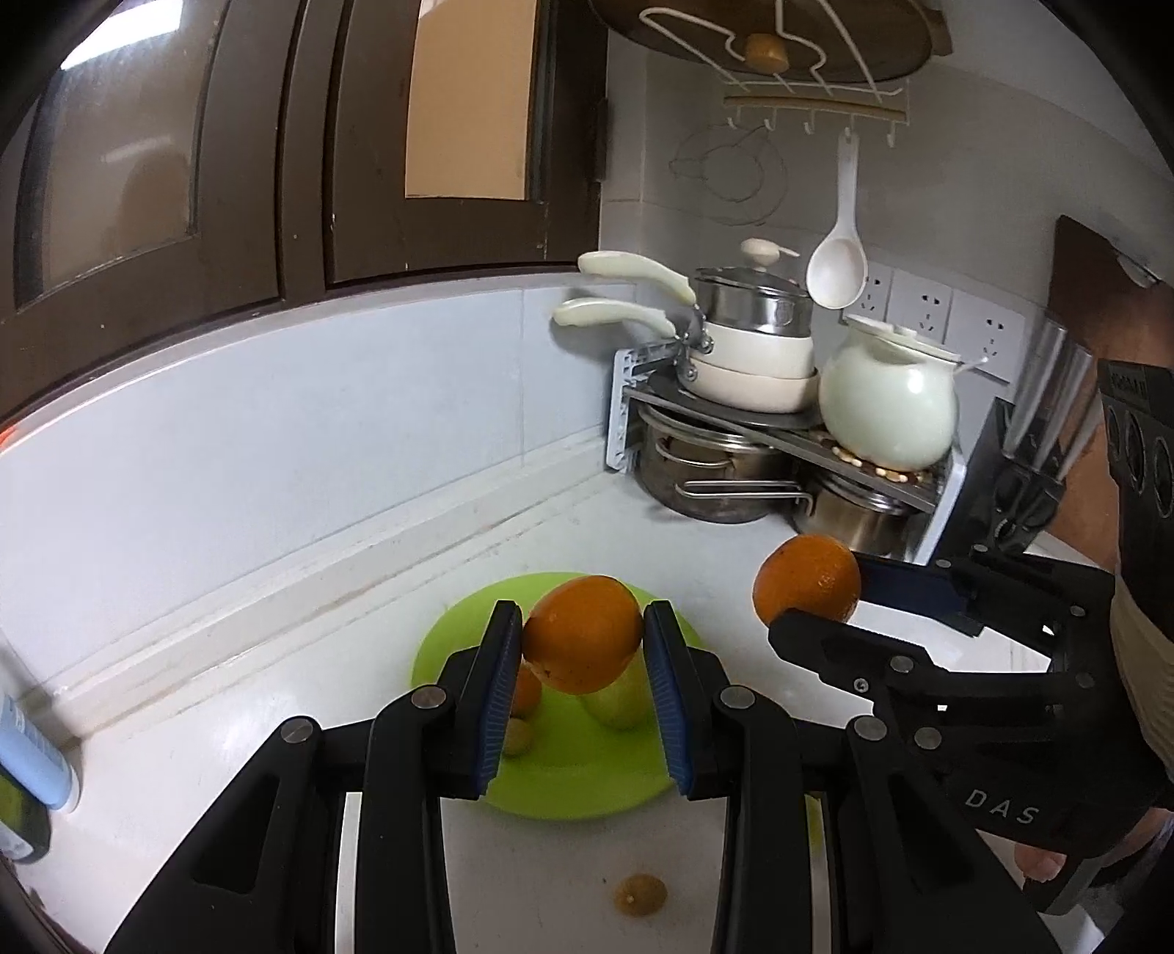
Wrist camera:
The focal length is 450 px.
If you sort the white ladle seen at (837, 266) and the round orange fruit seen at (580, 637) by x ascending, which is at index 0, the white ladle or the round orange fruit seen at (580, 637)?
the round orange fruit
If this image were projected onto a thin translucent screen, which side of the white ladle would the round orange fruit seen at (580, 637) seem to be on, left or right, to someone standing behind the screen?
right
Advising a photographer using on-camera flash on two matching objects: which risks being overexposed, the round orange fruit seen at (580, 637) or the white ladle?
the round orange fruit
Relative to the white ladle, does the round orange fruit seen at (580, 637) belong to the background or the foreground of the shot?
the foreground
